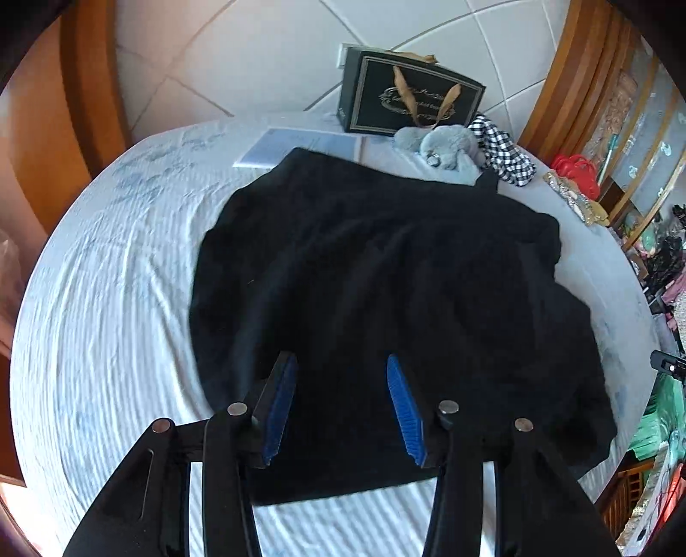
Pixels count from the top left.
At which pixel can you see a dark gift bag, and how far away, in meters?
(407, 99), 0.384 m
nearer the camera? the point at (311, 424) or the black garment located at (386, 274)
the point at (311, 424)
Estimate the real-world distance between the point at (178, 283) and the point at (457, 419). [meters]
roughly 0.276 m
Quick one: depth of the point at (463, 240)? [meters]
roughly 0.325 m
